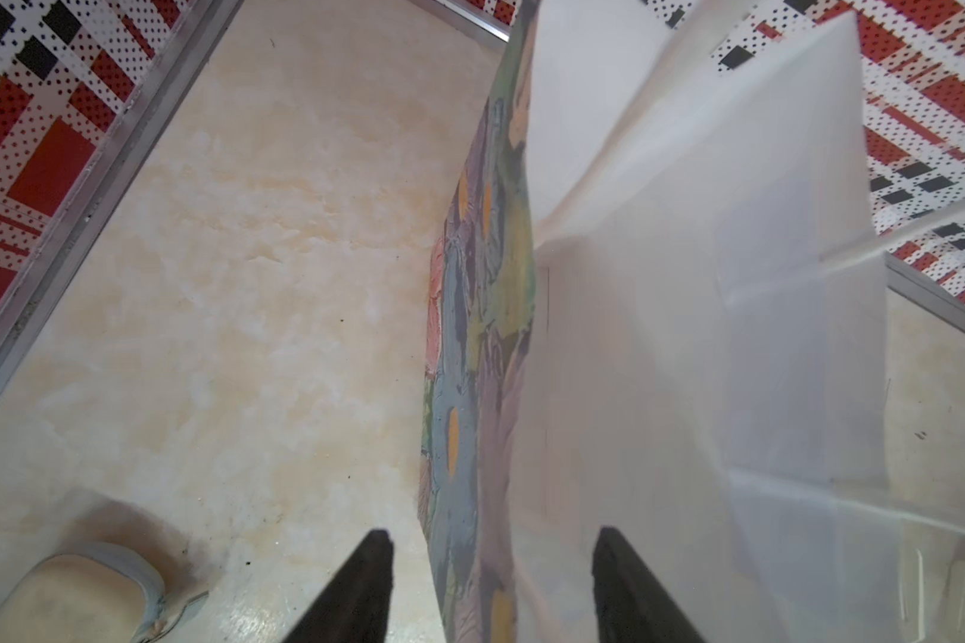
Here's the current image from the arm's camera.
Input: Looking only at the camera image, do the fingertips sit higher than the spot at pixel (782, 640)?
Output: Yes
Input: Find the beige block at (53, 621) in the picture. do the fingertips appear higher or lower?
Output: Higher
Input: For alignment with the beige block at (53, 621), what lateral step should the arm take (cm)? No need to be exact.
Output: Left by 25 cm
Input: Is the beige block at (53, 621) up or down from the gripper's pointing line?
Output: Down
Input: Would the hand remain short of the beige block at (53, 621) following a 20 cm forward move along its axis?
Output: No
